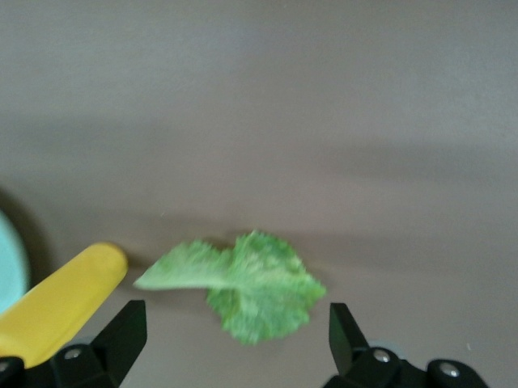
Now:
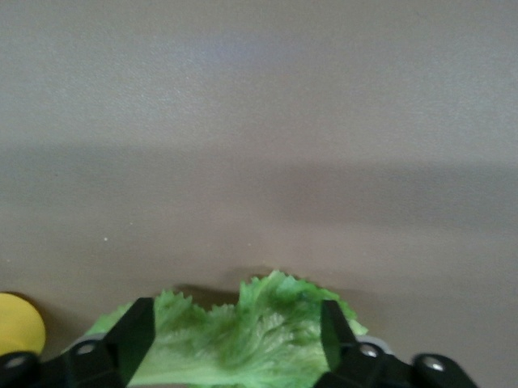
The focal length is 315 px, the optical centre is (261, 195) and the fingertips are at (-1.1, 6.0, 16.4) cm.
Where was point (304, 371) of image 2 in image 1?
[268, 283]
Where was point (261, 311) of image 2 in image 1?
[246, 252]
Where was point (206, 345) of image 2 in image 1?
[217, 269]
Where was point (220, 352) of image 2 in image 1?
[224, 273]
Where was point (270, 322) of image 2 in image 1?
[251, 258]
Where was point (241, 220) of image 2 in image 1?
[236, 203]
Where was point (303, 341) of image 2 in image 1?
[268, 268]
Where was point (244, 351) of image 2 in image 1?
[237, 272]
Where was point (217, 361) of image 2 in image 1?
[223, 277]
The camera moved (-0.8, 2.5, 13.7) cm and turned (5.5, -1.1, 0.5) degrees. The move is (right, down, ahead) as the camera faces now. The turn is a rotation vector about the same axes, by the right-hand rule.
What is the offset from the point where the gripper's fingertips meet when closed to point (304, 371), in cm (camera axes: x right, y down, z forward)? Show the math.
Same point in image 1: (268, 283)
Lens distortion: small
Without the rotation = (268, 283) rotated by (-5.5, 1.1, -0.5) degrees = (275, 317)
Shift in y = 317 - 371 = -54 px
Pixels from centre = 317 - 195 = 122 px
Depth = (focal length · move down - pixels from centre · move ahead) / shift = (315 · 2.5 - 122 · 13.7) / (-54) = (787.5 - 1671.4) / (-54) = -883.9 / (-54) = 16.4 cm
Right of the camera = (x - centre x) · depth / focal length = (304 - 261) · 16.4 / 315 = 2.2 cm
Down from the camera = (y - centre y) · depth / focal length = (371 - 195) · 16.4 / 315 = 9.2 cm
Offset = (right, down, depth) - fingertips = (2.2, 9.2, 16.4) - (-1.1, 6.0, 16.4) = (3.3, 3.2, 0.0) cm
Is that point where the fingertips would close? no
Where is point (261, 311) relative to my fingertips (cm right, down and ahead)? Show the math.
Same point in image 1: (246, 252)
Lens distortion: small
Without the rotation = (246, 252) rotated by (-5.5, 1.1, -0.5) degrees = (252, 284)
Shift in y = 284 - 311 = -27 px
Pixels from centre = 284 - 195 = 89 px
Depth = (focal length · move down - pixels from centre · move ahead) / shift = (315 · 2.5 - 89 · 13.7) / (-27) = (787.5 - 1219.3) / (-27) = -431.8 / (-27) = 16.0 cm
Right of the camera = (x - centre x) · depth / focal length = (261 - 261) · 16.0 / 315 = 0.0 cm
Down from the camera = (y - centre y) · depth / focal length = (311 - 195) · 16.0 / 315 = 5.9 cm
Offset = (right, down, depth) - fingertips = (0.0, 5.9, 16.0) - (-1.1, 6.0, 16.4) = (1.1, -0.1, -0.4) cm
Is that point where the fingertips would close? yes
